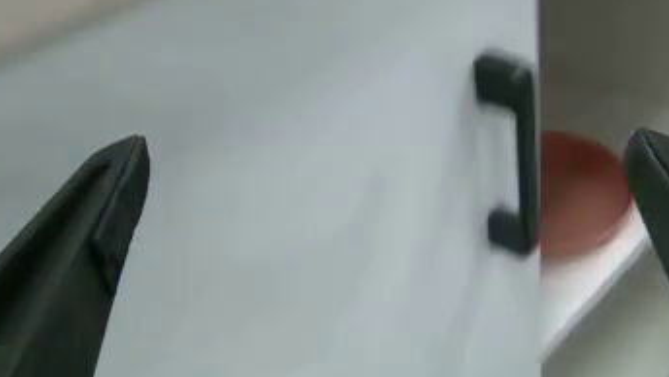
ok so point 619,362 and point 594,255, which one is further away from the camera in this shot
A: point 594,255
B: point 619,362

B

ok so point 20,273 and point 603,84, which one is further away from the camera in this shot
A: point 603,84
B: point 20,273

A

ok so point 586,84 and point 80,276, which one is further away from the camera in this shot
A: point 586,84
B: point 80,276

A

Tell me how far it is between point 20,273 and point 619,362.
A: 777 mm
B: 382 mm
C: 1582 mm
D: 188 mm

A

